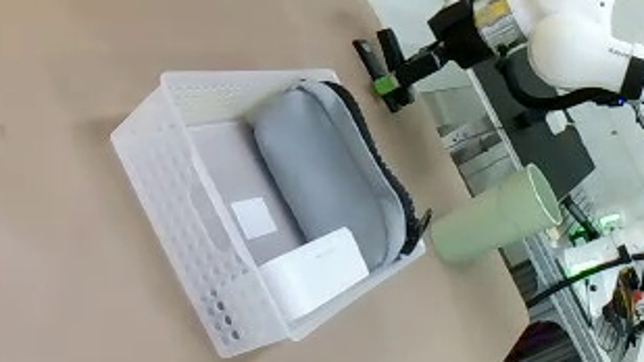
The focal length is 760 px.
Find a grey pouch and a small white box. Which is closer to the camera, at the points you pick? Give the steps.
Grey pouch: pixel (334, 182), depth ≈ 70.1 cm
Small white box: pixel (326, 267), depth ≈ 59.5 cm
Comparison: 59.5 < 70.1
Closer: small white box
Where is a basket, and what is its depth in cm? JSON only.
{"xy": [186, 150], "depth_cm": 51.0}
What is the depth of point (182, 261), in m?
0.547
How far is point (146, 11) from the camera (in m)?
0.659
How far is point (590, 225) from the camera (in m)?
2.322
